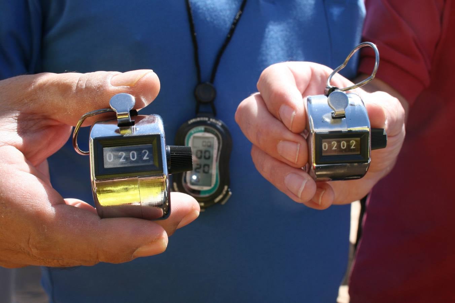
sensor-to-stopwatch black casing distance:
35 centimetres
the point at 78,163 depth:
35 centimetres
depth to the tally counter with yellow band @ 132,162:
25 centimetres
